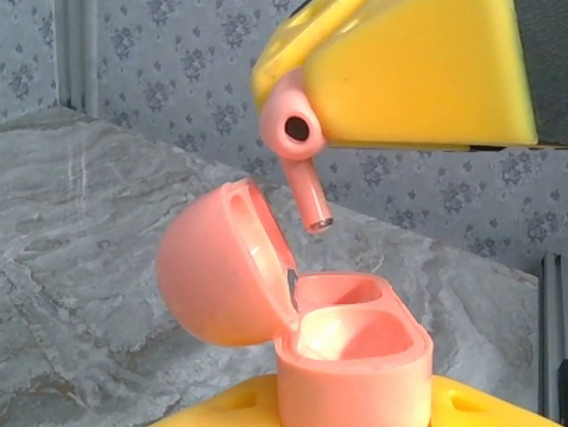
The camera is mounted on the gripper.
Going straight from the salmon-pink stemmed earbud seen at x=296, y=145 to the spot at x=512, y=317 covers fifty-four centimetres.
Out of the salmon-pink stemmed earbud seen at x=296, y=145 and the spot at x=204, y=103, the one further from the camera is the spot at x=204, y=103.
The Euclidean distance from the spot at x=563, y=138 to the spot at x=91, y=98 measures eighty-eight centimetres.
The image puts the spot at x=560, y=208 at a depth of sixty-six centimetres.
